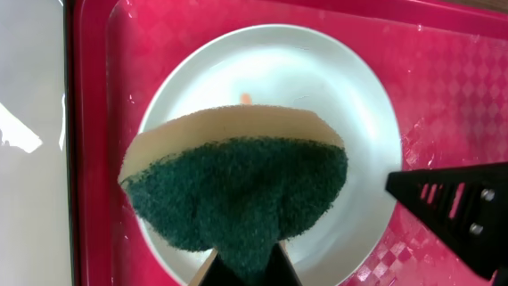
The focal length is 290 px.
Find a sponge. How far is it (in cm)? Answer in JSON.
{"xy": [233, 175], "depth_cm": 6.8}
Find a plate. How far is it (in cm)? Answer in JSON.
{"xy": [276, 64], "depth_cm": 19.5}
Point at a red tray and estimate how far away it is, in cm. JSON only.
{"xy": [449, 54], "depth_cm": 24.9}
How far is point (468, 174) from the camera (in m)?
0.168
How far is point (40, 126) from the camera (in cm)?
16.0
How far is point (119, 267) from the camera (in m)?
0.181
